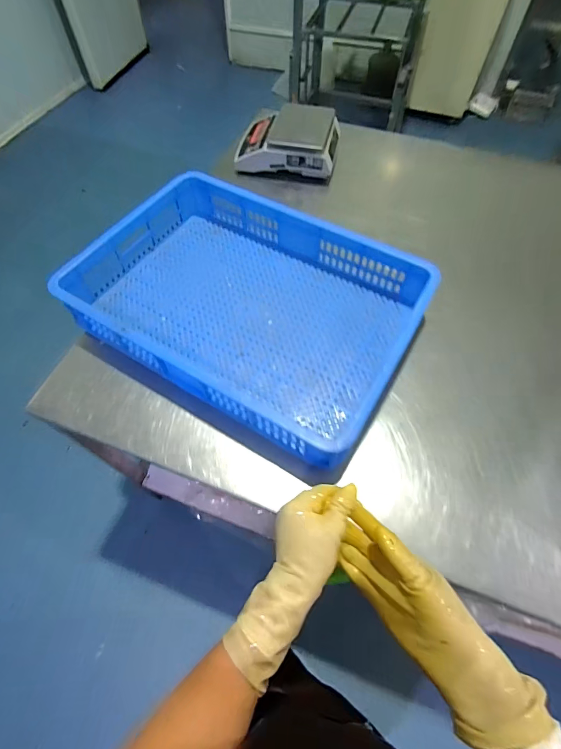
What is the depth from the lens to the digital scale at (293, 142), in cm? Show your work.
Edges: (239, 142), (338, 141)
Actual size parallel to the image plane ≈ 25.5 cm
Size in pixels = √((338 - 239)² + (142 - 141)²) = 99 px
Focal length ≈ 370 px
Depth = focal length · actual size / size in pixels = 370 · 25.5 / 99 = 95.3 cm
